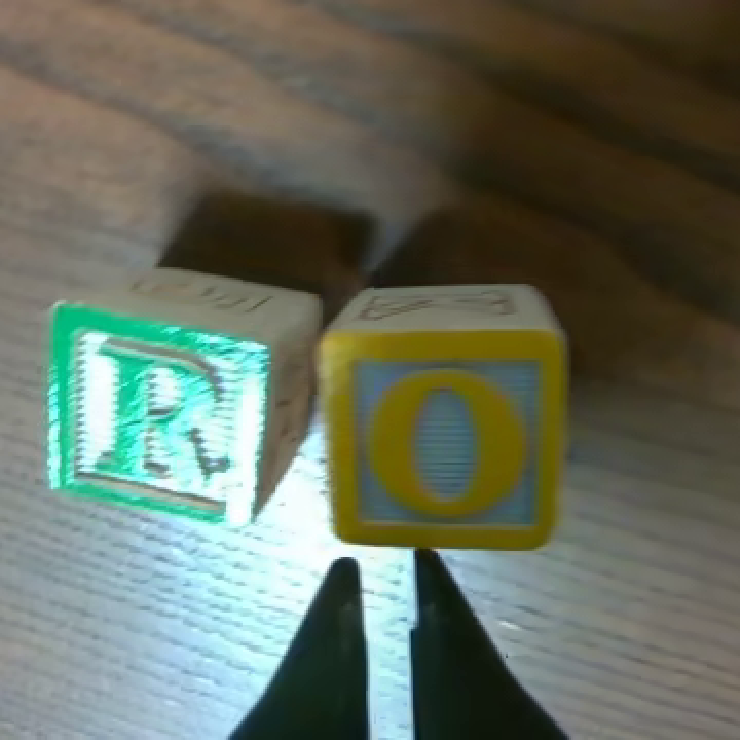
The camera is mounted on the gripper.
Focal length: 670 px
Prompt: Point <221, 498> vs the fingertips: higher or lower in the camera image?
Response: Higher.

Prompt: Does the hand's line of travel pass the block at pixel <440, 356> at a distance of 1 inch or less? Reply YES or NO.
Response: NO.

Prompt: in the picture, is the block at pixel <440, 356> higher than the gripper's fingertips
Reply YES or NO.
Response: YES.

